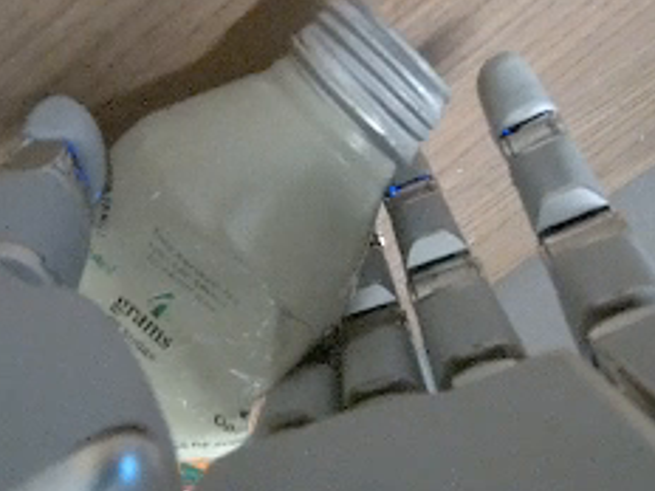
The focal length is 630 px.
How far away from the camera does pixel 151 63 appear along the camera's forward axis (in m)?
0.15

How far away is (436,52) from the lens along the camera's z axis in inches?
7.74

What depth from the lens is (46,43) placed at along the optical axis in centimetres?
13.5

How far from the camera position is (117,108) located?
0.16 meters

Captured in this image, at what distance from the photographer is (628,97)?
26.5 cm

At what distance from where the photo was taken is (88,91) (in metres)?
0.15

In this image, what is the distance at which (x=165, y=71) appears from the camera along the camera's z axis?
0.16m

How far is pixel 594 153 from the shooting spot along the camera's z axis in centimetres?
28.5
